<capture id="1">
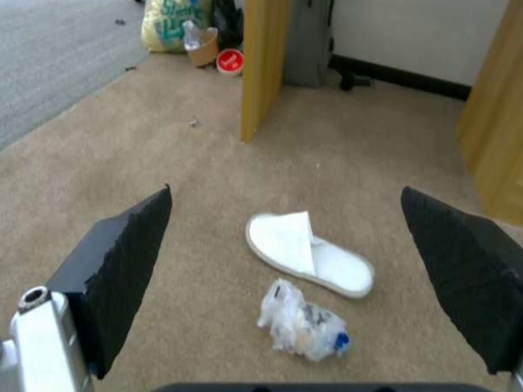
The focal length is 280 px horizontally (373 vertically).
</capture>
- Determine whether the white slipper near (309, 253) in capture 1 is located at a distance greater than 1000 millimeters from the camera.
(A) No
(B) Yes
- A
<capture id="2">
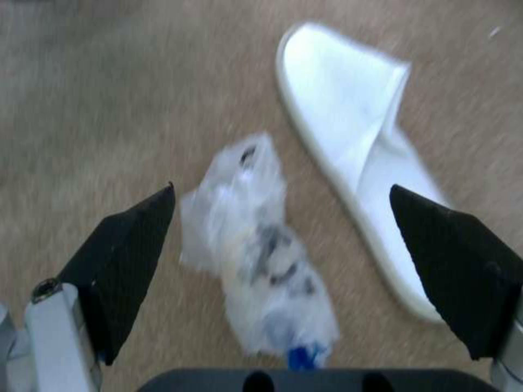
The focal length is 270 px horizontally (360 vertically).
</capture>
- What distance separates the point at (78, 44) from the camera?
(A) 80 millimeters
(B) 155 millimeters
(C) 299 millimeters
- C
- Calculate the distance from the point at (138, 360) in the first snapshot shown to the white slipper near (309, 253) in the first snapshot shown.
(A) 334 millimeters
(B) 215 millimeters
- A
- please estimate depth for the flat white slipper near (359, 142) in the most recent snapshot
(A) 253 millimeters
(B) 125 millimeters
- A
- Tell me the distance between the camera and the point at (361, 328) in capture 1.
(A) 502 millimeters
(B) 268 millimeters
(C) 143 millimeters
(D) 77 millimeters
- A
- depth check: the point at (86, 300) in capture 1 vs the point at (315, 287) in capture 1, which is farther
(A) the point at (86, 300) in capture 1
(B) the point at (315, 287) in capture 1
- B
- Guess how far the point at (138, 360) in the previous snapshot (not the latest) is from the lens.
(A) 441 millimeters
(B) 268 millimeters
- A
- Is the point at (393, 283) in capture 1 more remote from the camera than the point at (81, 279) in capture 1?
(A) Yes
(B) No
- A
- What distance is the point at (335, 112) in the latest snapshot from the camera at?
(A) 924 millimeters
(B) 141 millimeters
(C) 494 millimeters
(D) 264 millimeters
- D
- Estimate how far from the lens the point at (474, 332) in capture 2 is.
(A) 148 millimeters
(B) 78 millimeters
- B
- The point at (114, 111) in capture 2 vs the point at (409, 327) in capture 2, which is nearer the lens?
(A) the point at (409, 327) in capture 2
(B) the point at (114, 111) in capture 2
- A
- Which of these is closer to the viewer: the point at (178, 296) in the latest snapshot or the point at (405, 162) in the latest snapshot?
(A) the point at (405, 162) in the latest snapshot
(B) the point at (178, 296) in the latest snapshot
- B
